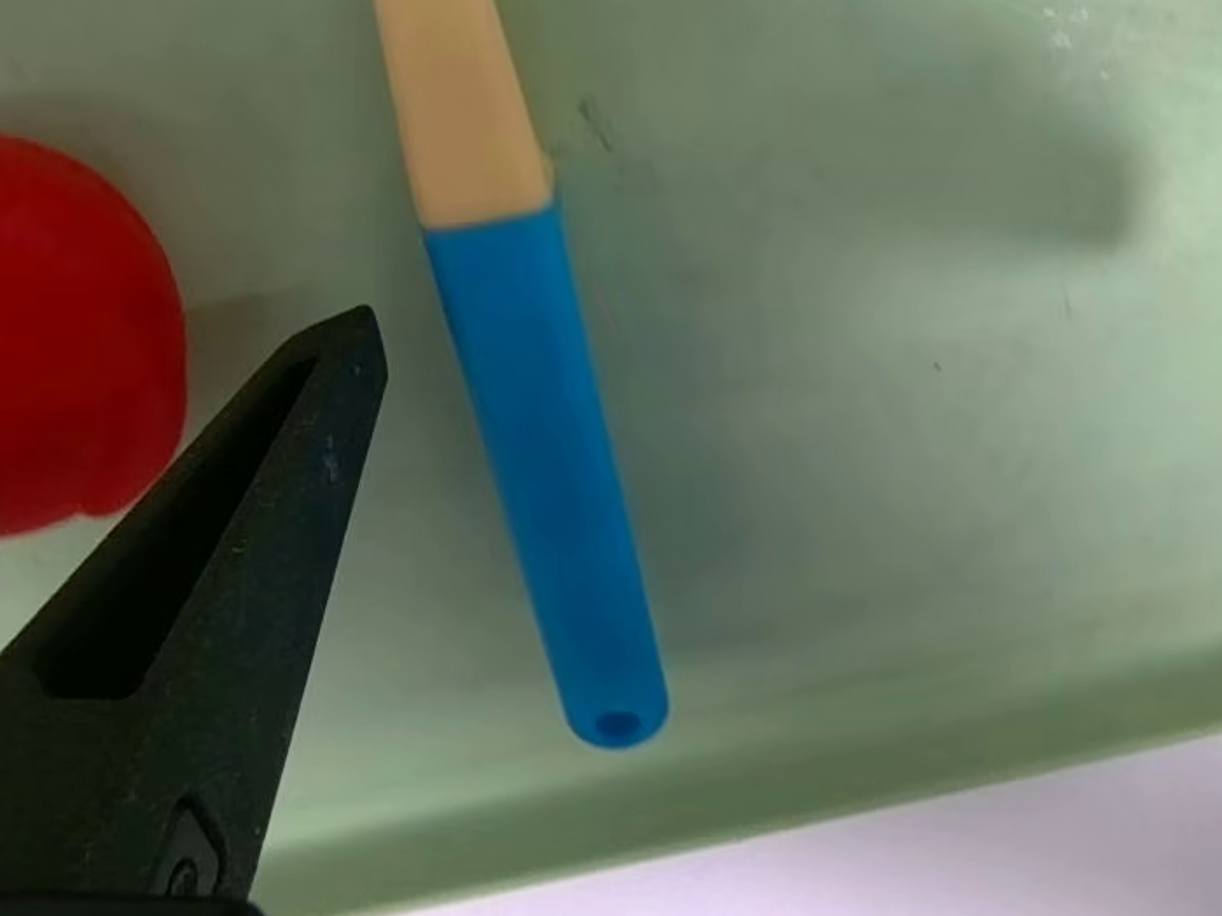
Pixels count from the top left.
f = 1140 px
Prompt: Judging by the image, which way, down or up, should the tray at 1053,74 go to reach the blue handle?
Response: down

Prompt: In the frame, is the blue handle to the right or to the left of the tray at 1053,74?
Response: left

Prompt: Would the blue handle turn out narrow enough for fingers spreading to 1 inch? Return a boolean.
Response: true

